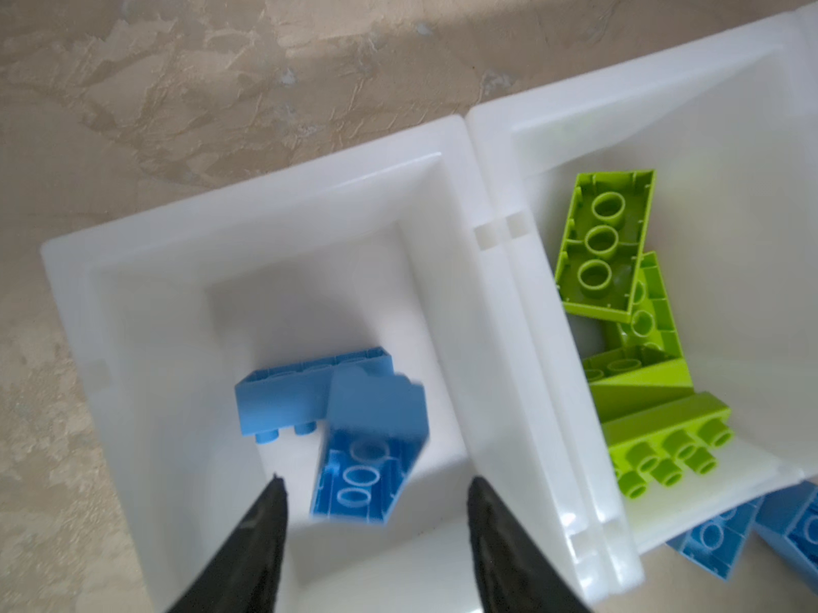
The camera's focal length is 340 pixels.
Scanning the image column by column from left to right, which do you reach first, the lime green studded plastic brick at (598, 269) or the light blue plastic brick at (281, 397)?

the light blue plastic brick

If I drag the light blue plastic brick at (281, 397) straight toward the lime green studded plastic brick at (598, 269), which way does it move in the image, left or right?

right

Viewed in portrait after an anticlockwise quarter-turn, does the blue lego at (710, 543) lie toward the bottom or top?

top

